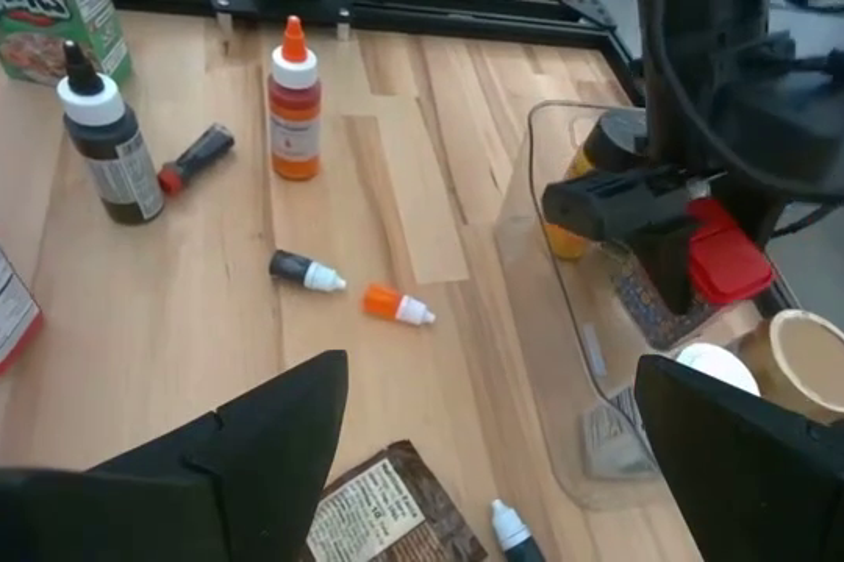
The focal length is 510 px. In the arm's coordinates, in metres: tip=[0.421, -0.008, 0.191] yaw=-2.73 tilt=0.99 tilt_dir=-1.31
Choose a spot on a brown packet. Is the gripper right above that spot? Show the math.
Brown packet: at (389, 520)
Spot straight below the gripper: (389, 529)
Error right in the picture ≈ 0.000 m
Error up in the picture ≈ 0.004 m
Picture right, in the arm's axes = (cos(yaw), sin(yaw)) = (cos(-2.73), sin(-2.73)) = (-0.916, -0.400)
Picture up, in the arm's axes = (-sin(yaw), cos(yaw)) = (0.400, -0.916)
Move = error right × picture right + error up × picture up = 0.000 × (-0.916, -0.400) + 0.004 × (0.400, -0.916) = (0.002, -0.004) m
Target = tip + move = (0.421, -0.008) + (0.002, -0.004) = (0.423, -0.012) m
Length of the move = √(0.002² + (-0.004)²) = 0.004 m
Lined up (within 0.02 m)? 0.004 < 0.02, so yes
